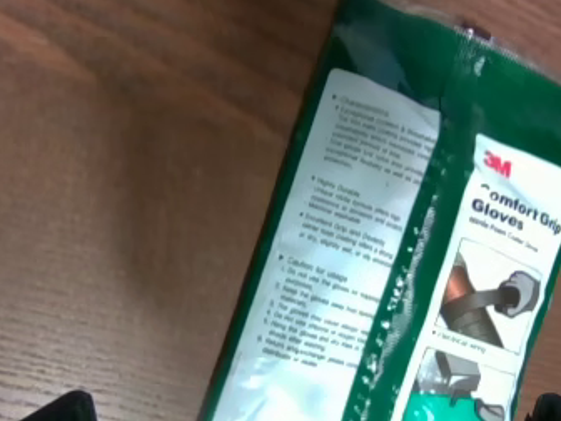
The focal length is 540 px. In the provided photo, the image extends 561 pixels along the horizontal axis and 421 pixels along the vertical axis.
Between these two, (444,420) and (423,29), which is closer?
(444,420)

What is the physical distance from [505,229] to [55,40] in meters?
0.20

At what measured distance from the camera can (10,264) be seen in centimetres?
20.1

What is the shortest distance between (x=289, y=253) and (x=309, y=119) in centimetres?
5.6

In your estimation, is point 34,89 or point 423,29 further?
point 423,29

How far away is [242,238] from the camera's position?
0.719 feet

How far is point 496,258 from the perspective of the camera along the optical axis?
0.23 metres

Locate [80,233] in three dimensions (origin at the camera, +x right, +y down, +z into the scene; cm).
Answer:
(-7.4, 0.9, 20.7)

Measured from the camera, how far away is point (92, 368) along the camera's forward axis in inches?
8.03

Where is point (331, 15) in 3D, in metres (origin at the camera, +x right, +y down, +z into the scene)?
(0.022, -0.083, 0.234)

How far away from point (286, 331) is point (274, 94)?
0.10 m

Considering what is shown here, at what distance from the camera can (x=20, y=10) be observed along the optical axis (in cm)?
20.8

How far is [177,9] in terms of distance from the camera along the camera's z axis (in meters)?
0.22

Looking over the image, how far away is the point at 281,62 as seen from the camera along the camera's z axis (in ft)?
0.75

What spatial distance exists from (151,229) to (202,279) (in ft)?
0.09

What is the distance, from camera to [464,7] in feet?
0.81

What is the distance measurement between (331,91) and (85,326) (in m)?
0.13

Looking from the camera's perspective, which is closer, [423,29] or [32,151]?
[32,151]

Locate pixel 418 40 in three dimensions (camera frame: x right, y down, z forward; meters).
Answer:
(0.061, -0.074, 0.238)

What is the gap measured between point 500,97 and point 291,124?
0.322 ft

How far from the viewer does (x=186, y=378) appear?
0.691 feet
